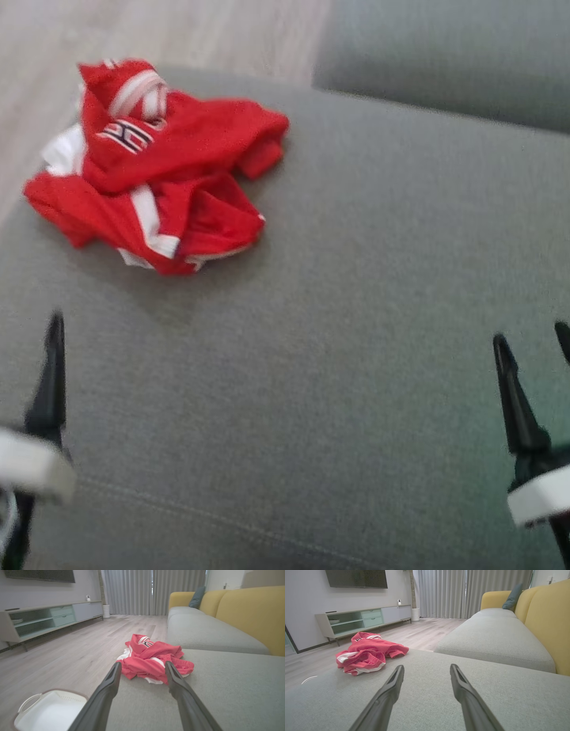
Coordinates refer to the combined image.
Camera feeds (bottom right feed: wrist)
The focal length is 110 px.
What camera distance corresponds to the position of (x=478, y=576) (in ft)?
10.396

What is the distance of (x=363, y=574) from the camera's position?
2.257 m

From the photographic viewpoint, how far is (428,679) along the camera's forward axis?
0.294 m

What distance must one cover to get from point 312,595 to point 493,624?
2.466m

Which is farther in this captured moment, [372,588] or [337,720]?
[372,588]

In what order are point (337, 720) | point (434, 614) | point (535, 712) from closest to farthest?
point (535, 712) → point (337, 720) → point (434, 614)

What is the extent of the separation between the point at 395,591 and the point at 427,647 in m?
2.341

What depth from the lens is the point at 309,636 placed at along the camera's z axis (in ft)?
5.615

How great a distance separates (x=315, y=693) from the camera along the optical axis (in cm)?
28.6

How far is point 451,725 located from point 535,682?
0.780 feet

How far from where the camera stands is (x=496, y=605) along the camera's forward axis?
237.2cm

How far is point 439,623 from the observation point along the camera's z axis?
3.052 m

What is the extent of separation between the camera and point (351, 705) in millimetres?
238

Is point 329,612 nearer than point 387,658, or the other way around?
point 387,658

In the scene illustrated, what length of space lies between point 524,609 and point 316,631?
2.933 m

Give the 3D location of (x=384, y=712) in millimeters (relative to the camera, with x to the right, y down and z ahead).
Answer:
(-26, 37, 66)

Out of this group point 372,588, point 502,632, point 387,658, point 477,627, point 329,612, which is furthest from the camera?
point 372,588

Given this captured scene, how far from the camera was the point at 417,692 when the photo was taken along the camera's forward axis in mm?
253

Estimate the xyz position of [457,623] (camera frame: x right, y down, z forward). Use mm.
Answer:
(766, -669, 2975)

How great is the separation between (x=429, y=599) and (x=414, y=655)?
3.963m

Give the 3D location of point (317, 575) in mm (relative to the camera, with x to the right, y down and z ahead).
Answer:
(-1669, -1141, 1686)

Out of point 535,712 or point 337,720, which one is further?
point 337,720

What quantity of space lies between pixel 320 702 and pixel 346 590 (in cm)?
251.0
